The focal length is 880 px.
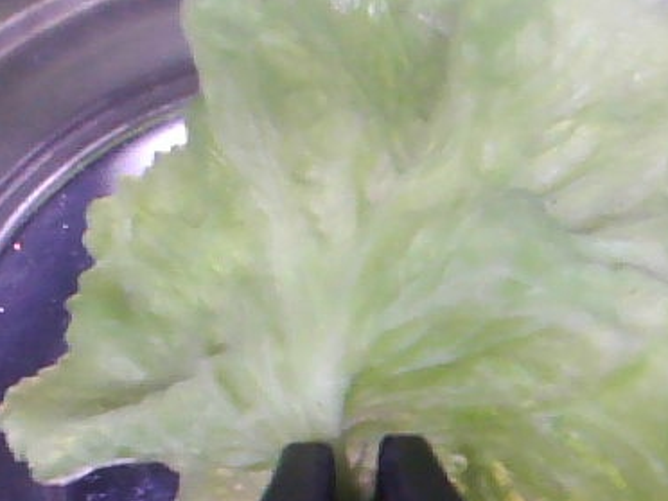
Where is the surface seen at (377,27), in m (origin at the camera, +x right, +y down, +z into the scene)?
(0.007, -0.034, 0.138)

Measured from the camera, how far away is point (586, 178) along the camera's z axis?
13.4 cm

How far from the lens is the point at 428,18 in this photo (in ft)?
0.457

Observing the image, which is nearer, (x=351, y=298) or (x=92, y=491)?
(x=351, y=298)

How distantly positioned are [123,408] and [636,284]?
0.075m

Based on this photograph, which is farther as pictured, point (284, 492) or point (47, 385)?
point (47, 385)

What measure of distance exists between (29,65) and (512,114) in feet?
0.302

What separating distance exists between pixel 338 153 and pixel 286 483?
2.03 inches

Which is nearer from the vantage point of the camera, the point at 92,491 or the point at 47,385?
the point at 47,385

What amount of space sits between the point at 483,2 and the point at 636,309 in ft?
0.168

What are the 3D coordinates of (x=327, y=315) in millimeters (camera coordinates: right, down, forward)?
(-1, 9, 125)

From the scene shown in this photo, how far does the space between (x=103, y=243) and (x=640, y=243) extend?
0.081m

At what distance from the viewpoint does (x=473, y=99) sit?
0.135m

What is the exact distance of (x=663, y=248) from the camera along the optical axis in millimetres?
133

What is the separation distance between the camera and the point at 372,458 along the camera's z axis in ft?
0.401

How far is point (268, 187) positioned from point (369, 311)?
2.4cm

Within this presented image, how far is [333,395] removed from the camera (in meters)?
0.122

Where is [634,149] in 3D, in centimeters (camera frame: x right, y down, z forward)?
(4.6, -1.5, 13.6)

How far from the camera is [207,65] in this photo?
0.431 feet

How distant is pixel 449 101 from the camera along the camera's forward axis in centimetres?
13.6

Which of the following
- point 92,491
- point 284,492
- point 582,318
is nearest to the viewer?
point 284,492

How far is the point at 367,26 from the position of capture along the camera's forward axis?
0.137 m

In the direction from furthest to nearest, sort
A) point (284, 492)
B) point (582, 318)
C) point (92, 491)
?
point (92, 491) > point (582, 318) > point (284, 492)
